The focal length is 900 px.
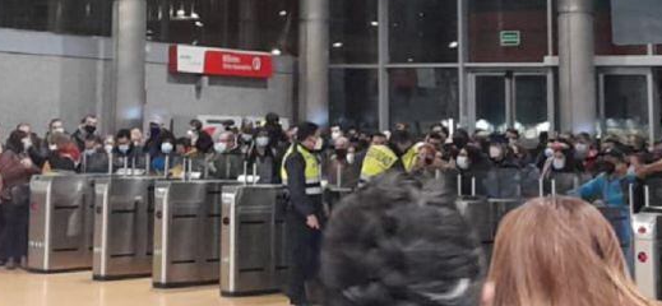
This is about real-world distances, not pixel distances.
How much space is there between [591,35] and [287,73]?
5.29 meters

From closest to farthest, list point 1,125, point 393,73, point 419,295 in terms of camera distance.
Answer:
1. point 419,295
2. point 1,125
3. point 393,73

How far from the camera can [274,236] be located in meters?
9.17

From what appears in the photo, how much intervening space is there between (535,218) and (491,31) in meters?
13.6

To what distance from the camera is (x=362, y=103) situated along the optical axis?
1549 cm

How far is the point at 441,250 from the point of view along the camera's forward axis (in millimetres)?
927

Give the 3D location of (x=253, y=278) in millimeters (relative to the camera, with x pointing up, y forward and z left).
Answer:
(-1243, 9021, 763)

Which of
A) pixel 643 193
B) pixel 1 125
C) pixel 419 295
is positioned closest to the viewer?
pixel 419 295

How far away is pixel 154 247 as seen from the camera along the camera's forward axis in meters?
9.49

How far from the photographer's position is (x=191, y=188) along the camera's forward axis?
32.3 feet

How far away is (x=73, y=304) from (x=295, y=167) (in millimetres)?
2402

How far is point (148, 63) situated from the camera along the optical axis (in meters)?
14.2

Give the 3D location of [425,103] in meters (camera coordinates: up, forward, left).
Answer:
(0.84, 15.16, -1.61)

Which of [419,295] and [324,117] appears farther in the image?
[324,117]

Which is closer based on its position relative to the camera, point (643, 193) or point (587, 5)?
point (643, 193)

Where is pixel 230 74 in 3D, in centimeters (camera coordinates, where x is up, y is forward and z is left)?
(132, 1510, 168)

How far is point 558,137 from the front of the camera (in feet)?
36.7

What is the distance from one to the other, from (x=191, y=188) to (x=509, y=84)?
270 inches

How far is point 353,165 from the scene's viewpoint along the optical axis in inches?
431

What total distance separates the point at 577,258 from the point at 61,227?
9.72 m

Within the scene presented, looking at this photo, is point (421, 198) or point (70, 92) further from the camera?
point (70, 92)

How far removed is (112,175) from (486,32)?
22.7ft

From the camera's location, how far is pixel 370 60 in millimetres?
15433
